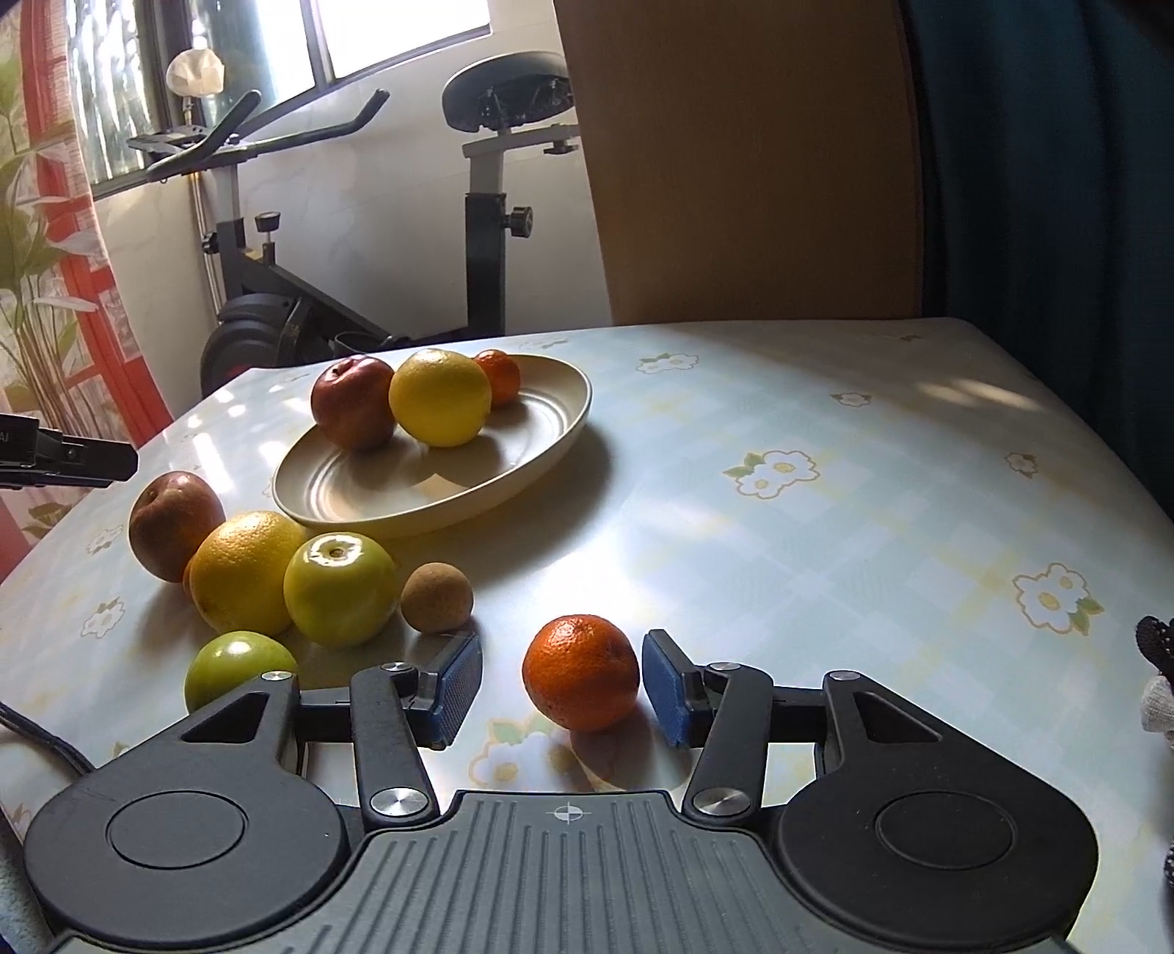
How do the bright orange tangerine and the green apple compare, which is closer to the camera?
The bright orange tangerine
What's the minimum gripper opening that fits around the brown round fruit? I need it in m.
0.03 m
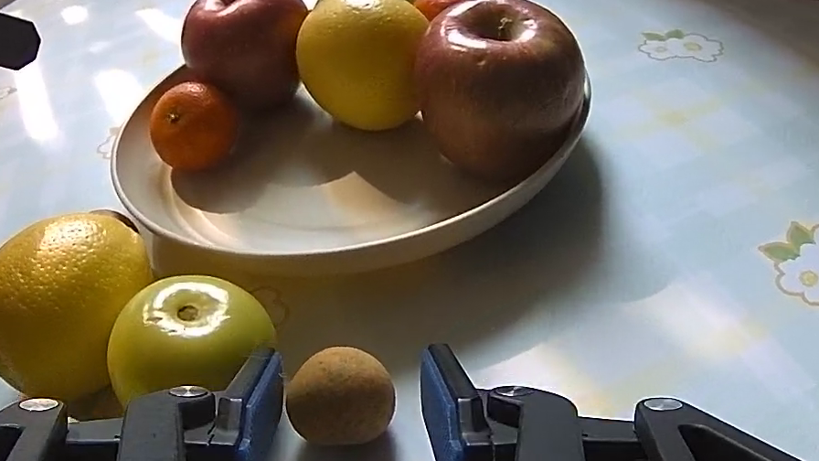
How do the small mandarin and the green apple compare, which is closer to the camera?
The green apple
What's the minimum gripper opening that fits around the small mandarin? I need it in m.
0.04 m
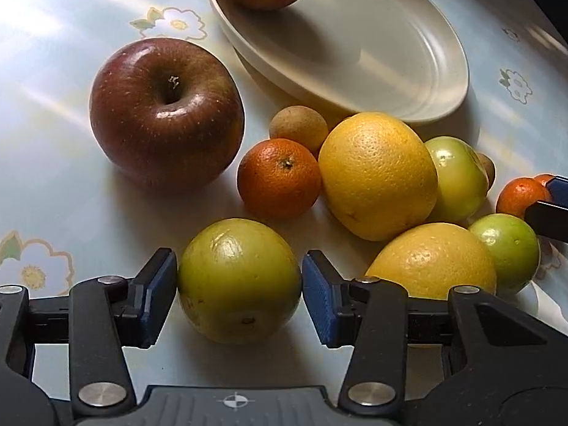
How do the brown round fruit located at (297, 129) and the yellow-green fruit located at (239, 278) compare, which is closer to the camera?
The yellow-green fruit
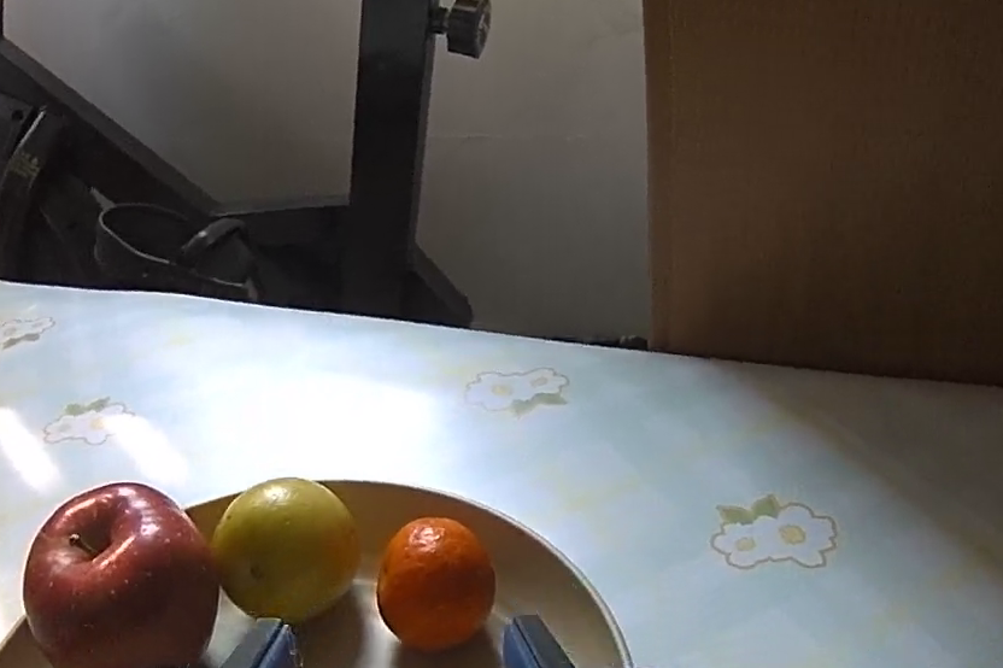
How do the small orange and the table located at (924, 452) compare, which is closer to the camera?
The small orange
